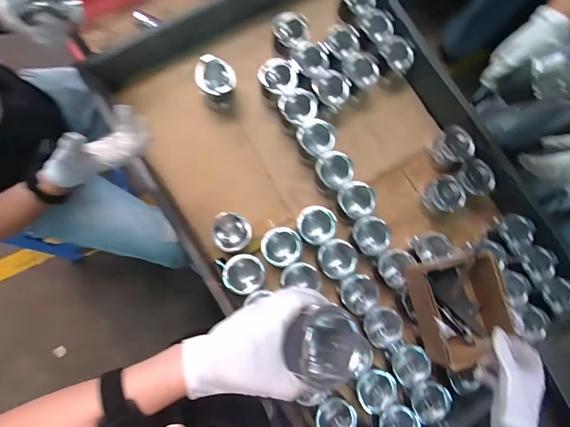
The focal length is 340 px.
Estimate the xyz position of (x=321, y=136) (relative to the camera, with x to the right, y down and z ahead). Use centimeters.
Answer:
(8.3, -17.2, 77.0)

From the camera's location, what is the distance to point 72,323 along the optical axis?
1.274 metres

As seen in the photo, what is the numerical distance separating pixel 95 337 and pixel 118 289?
0.660 ft

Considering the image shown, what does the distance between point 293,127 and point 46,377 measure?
127.9 centimetres

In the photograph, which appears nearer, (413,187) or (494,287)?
(494,287)

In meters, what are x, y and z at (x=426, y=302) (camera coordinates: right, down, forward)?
(0.270, 0.169, 0.636)

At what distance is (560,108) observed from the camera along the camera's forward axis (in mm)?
643

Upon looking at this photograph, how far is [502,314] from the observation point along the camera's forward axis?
0.636 meters

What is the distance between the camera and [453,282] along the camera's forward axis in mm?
669

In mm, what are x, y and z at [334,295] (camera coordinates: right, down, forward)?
(112, 187, 760)

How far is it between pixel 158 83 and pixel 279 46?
297 millimetres

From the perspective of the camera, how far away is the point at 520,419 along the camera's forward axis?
0.419 meters

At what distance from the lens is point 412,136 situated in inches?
33.33

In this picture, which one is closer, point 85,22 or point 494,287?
point 494,287

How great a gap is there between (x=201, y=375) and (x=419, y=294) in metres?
0.481

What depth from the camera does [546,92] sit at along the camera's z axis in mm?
489

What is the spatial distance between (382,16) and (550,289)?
73.6 centimetres

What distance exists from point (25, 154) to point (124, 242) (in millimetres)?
283

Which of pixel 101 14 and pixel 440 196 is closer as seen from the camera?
pixel 440 196

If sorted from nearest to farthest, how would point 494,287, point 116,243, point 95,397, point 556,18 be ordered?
point 95,397 < point 556,18 < point 494,287 < point 116,243

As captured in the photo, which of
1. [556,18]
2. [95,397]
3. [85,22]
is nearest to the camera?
[95,397]

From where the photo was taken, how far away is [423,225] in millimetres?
808

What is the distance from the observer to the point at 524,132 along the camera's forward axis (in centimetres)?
74.5
